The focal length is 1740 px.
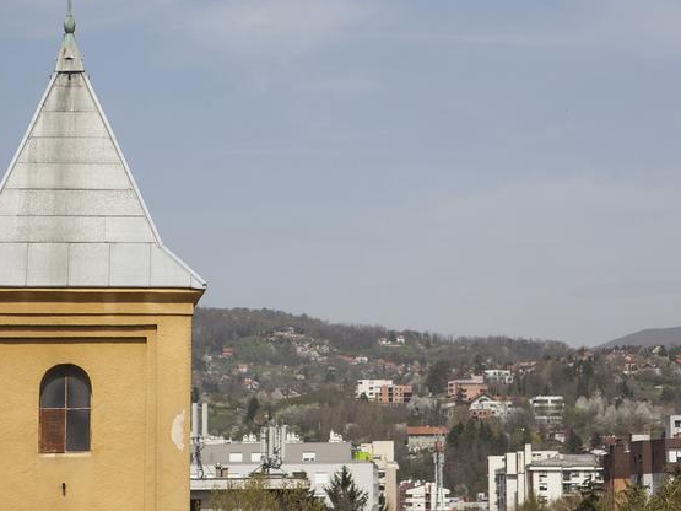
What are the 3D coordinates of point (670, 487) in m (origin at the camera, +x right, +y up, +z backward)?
(14.05, -9.84, -74.08)

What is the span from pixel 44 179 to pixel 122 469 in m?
3.31

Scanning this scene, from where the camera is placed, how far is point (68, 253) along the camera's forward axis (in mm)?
19278

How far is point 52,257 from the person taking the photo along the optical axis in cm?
1924

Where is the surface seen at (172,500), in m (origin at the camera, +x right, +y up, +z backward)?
(-1.80, -2.63, -18.89)

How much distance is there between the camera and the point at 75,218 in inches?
761

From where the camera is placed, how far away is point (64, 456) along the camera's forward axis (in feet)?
62.3

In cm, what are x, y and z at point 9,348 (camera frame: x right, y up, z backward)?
(-361, -101, -1918)

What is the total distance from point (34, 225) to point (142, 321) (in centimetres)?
161

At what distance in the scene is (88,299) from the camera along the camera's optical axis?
19.1 m

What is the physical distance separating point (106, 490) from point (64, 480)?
459 mm

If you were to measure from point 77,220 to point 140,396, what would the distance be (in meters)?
2.06

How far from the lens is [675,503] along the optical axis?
71.4 metres

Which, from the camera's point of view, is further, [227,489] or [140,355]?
[227,489]

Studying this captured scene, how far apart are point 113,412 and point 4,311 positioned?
5.29ft

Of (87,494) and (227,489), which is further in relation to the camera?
(227,489)

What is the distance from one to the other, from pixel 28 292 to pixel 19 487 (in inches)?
81.7

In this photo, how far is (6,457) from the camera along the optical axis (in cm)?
1892

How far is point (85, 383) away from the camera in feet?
63.1

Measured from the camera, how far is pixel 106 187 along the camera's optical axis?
1949 cm
